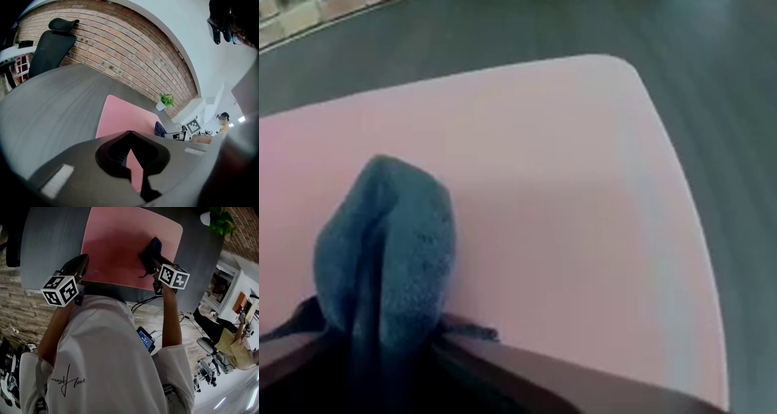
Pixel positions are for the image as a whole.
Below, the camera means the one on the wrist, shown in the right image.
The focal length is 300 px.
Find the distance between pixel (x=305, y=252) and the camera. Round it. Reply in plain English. The photo places pixel (x=305, y=252) at a depth of 6 in.
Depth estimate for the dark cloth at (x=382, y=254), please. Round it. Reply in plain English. The dark cloth at (x=382, y=254) lies at roughly 4 in from the camera.
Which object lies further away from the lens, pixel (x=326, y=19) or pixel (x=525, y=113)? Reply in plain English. Of pixel (x=326, y=19) and pixel (x=525, y=113), the camera is farther from pixel (x=326, y=19).
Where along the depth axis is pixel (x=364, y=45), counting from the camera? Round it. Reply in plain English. In camera coordinates, pixel (x=364, y=45) has a depth of 13 in.
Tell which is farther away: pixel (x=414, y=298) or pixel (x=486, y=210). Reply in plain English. Of the pair pixel (x=414, y=298) and pixel (x=486, y=210), the one farther out is pixel (x=486, y=210).
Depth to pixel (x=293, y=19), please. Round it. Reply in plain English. The distance from the camera to pixel (x=293, y=19) comes out to 17 in.
